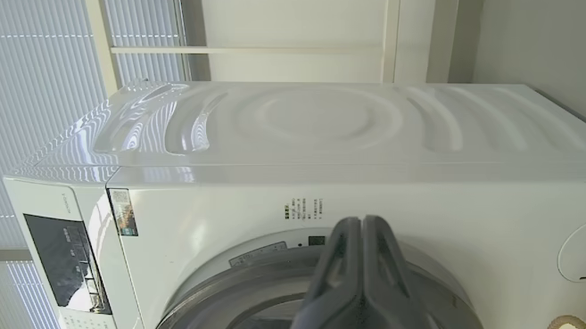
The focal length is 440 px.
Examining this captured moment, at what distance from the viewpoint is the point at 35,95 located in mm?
1393

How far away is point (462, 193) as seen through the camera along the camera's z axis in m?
0.472

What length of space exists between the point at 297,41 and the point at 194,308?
2.684 ft

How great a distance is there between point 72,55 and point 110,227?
988mm

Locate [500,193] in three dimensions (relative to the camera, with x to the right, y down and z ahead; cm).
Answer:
(23.2, 3.3, 47.1)

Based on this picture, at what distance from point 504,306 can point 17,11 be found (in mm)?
1406

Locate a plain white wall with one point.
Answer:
[294,13]

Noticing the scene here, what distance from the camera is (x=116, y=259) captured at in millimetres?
544

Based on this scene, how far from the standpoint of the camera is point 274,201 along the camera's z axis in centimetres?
49.2

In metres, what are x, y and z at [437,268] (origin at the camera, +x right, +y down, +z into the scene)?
(0.168, 0.120, 0.498)

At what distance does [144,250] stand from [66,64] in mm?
1015

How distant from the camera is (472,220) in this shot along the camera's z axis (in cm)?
49.1

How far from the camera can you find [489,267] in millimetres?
525

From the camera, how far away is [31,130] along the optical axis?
1.442m

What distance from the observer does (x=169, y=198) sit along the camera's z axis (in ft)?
1.632
